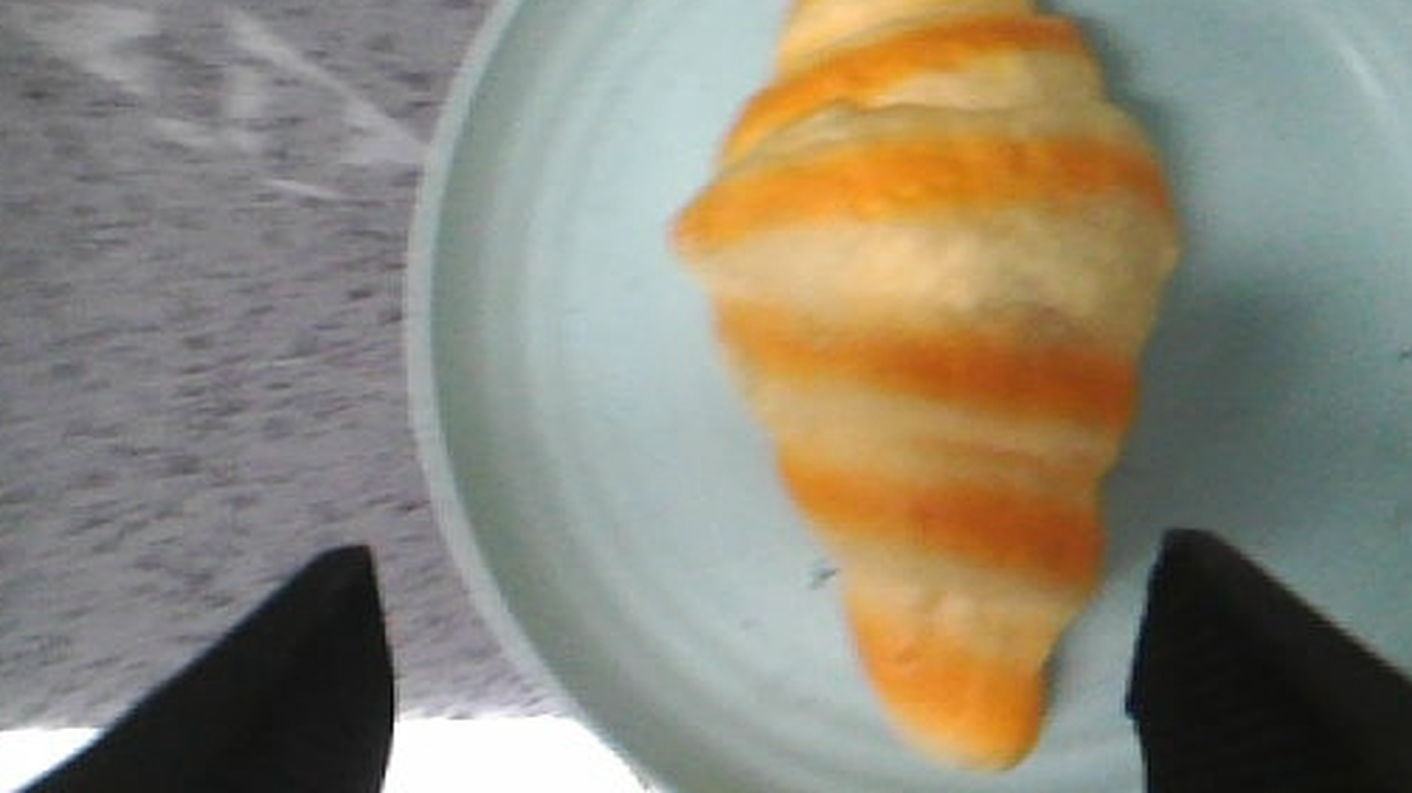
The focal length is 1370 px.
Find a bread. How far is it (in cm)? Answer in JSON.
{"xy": [926, 240], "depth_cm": 21.3}
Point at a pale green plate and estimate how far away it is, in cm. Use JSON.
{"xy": [1376, 375], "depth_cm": 25.3}
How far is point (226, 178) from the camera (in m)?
0.272
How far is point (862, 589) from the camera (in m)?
0.229
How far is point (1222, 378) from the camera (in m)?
0.255
